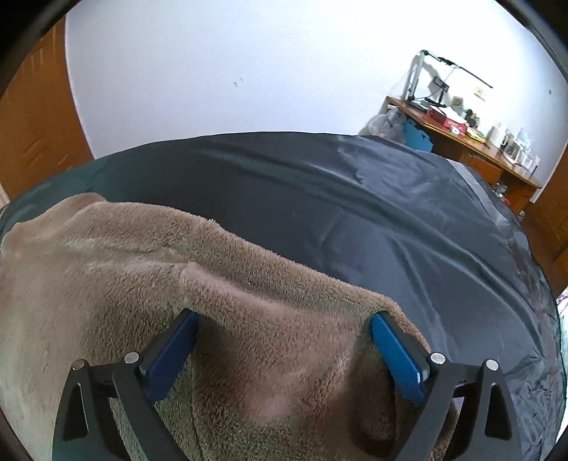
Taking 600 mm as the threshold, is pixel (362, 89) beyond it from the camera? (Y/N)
Y
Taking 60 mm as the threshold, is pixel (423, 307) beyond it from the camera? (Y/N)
Y
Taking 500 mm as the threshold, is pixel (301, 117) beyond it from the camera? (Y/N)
Y
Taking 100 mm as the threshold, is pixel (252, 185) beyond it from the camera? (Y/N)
Y
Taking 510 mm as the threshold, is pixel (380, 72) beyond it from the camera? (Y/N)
Y
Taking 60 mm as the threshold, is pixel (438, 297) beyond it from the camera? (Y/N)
Y
